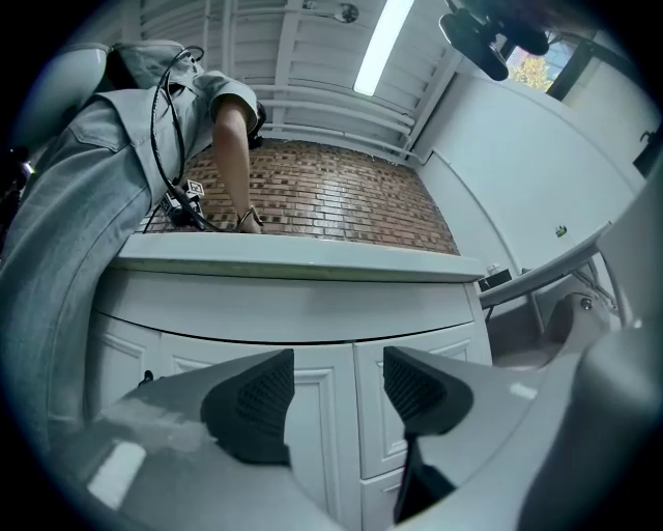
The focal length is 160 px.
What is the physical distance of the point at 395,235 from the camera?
3.331 ft

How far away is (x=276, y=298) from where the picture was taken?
0.216 meters

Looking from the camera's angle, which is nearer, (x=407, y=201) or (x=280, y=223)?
(x=280, y=223)

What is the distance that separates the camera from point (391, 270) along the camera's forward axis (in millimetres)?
226

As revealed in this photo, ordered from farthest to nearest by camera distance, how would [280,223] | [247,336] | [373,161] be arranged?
[373,161]
[280,223]
[247,336]

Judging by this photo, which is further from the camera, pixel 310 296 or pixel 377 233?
pixel 377 233

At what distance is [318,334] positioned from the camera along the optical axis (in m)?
0.207

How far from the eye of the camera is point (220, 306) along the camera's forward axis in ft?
0.632

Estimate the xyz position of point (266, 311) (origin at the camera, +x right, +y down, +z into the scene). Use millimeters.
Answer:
(-94, 63, 205)

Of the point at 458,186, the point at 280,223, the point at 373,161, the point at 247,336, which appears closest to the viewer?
the point at 247,336

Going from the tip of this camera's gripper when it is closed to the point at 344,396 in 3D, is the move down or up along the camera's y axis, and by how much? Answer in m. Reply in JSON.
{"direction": "down", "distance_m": 0.124}

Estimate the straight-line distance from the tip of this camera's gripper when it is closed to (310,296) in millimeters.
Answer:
126

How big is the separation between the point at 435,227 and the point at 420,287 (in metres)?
1.241

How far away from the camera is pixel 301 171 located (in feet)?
3.678

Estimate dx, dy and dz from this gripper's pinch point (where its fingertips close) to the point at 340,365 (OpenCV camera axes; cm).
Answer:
(0.1, 8.3, 8.5)

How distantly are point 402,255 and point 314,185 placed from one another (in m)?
1.048

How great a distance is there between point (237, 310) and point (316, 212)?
2.812ft

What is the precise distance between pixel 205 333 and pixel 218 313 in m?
0.034

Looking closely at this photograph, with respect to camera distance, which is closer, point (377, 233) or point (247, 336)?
point (247, 336)

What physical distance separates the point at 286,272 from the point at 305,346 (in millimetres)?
106

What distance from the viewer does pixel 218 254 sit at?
0.179 metres

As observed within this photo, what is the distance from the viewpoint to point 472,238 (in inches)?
42.53

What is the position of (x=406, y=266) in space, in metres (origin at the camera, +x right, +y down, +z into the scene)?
(0.115, -0.001, 0.233)

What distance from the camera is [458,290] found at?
0.968 ft

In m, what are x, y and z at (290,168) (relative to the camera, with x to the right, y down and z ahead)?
(-0.348, -0.792, 1.114)

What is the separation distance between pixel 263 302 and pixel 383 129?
2388mm

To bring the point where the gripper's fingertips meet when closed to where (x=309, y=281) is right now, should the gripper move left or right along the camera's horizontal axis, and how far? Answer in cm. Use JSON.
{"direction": "left", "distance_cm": 4.6}
